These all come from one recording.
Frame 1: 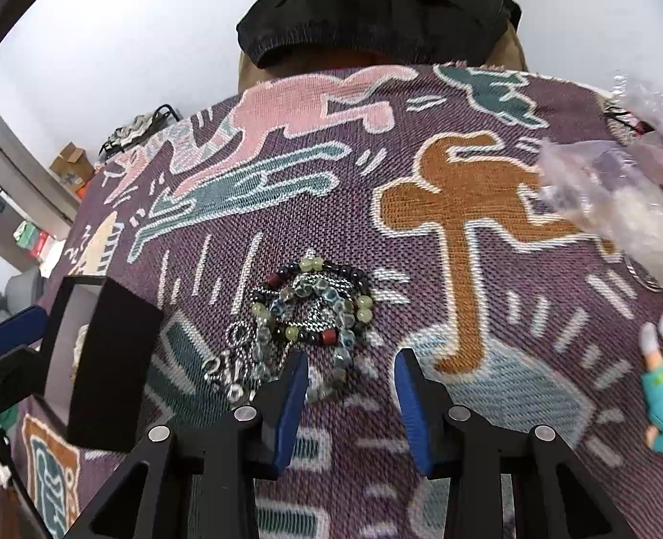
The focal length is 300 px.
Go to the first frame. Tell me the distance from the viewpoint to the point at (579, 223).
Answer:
About 14.2 cm.
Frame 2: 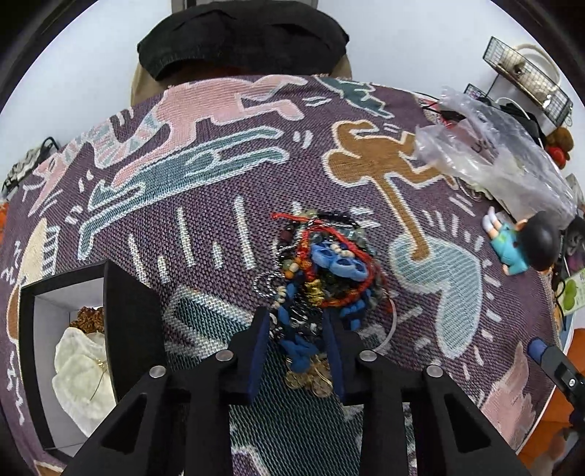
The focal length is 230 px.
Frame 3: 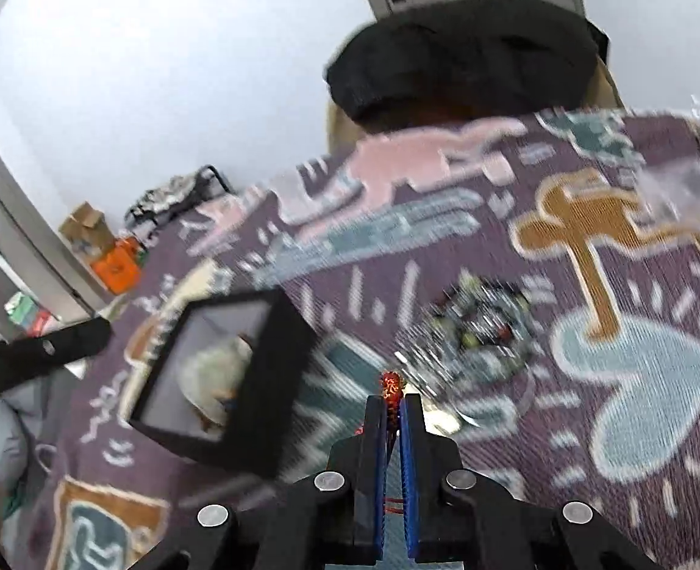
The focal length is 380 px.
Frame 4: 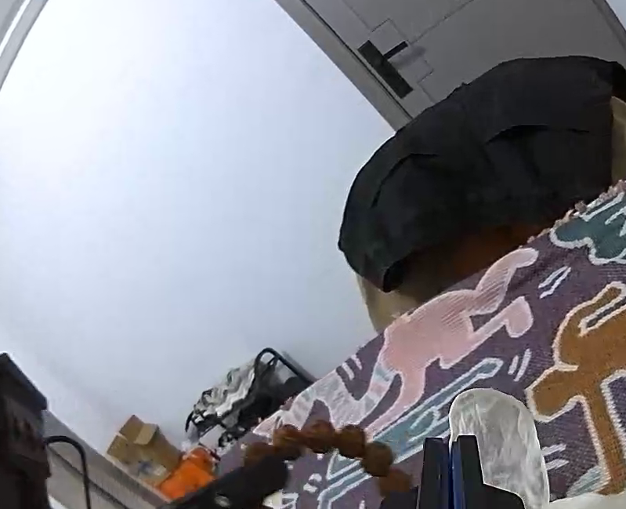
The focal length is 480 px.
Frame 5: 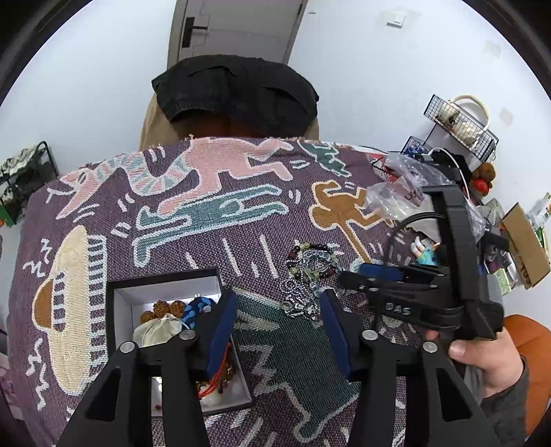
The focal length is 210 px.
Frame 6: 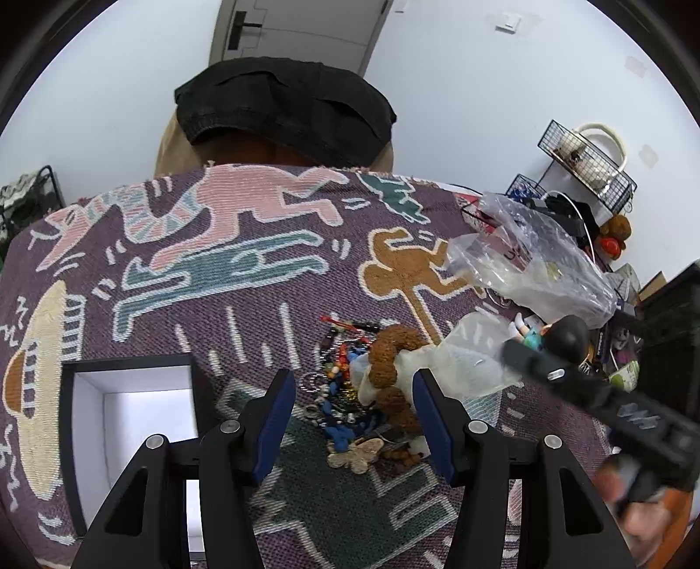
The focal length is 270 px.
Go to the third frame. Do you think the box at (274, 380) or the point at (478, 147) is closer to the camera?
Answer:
The box at (274, 380).
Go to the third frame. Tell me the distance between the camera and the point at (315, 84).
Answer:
About 150.6 cm.
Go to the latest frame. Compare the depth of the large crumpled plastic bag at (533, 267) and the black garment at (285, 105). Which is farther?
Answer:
The black garment.
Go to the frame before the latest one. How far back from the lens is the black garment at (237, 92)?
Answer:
About 45.7 cm.
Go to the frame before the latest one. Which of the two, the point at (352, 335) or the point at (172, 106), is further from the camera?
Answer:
The point at (172, 106).
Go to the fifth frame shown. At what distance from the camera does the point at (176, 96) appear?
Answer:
About 37.1 cm.
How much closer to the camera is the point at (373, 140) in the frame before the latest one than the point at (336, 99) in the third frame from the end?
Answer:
78.1 cm.
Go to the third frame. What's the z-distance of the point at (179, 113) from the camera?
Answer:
About 161.6 cm.
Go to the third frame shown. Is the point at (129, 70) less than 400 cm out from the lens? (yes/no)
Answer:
Yes.
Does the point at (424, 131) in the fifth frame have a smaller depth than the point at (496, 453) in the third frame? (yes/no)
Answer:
No.
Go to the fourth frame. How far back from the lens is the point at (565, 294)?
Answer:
About 38.4 cm.
